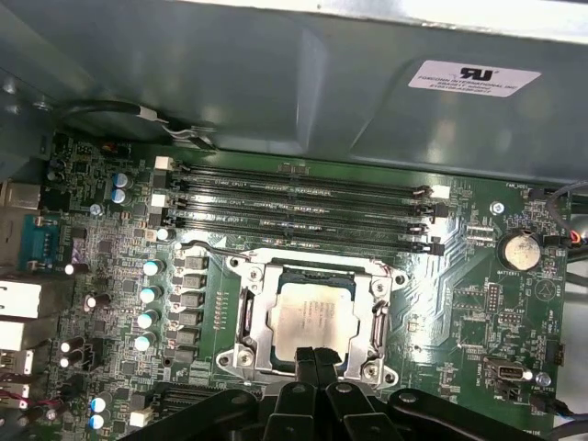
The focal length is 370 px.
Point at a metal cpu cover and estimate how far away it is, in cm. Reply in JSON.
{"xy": [285, 316], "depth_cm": 19.9}
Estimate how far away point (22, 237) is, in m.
0.20
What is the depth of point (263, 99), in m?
0.14
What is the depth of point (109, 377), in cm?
20.5
